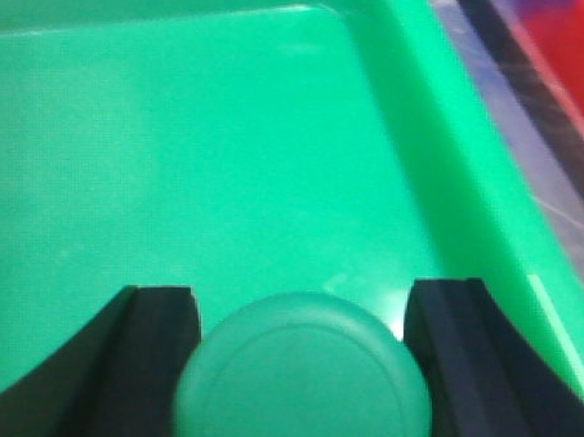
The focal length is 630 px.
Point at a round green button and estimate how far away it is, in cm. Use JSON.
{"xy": [301, 404], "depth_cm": 8.5}
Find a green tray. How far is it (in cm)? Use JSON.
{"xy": [235, 111], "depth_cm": 23.4}
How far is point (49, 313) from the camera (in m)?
0.184
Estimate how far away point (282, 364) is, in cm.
8.7
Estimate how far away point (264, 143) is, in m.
0.226
